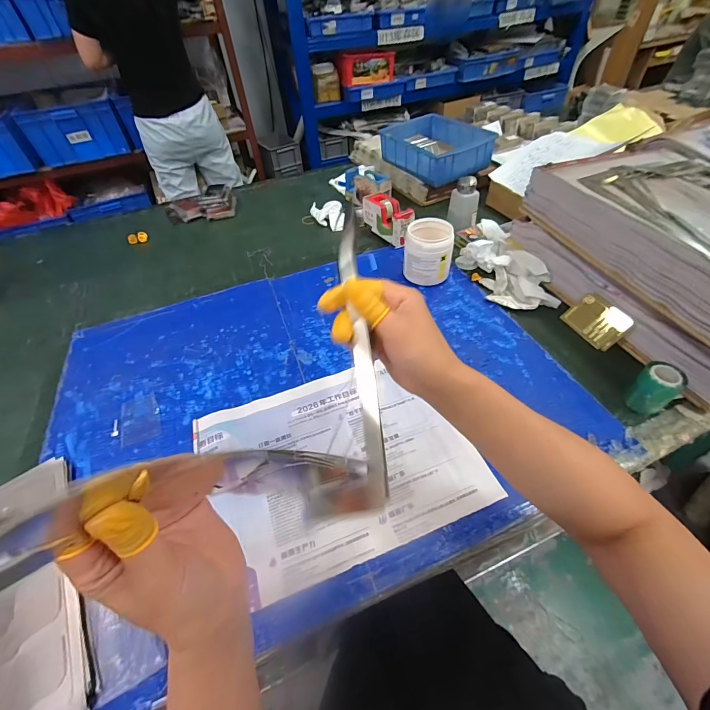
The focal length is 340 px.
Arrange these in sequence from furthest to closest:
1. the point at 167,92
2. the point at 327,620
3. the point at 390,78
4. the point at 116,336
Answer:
the point at 390,78 → the point at 167,92 → the point at 116,336 → the point at 327,620

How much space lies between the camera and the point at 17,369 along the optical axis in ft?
2.060

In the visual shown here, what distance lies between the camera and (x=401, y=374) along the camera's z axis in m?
0.299

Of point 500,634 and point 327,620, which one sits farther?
point 500,634

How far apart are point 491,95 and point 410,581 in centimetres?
267.1

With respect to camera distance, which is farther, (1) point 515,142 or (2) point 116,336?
(1) point 515,142

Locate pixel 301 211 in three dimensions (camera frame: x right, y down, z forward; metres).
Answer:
(-0.150, -0.403, 0.967)

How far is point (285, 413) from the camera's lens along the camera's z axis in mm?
536

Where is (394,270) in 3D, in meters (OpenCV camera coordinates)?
(0.087, -0.184, 0.756)

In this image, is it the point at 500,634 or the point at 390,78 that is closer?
the point at 500,634

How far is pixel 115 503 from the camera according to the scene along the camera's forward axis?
6.31 inches

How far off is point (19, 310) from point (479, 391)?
979 mm

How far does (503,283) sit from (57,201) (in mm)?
2330

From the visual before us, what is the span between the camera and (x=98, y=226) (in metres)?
1.002

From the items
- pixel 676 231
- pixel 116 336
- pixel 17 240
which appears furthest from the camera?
pixel 17 240

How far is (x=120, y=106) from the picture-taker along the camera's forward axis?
1620 millimetres

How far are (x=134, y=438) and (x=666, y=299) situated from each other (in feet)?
2.633

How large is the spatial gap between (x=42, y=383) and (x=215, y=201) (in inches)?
24.61

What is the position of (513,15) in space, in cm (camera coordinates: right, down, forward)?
(84.8, -182.0, 184.7)

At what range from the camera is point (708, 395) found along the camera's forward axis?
48.5 cm

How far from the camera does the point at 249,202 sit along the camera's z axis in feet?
3.380

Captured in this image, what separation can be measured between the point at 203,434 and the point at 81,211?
2.106 meters

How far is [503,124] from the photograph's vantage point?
1036 millimetres
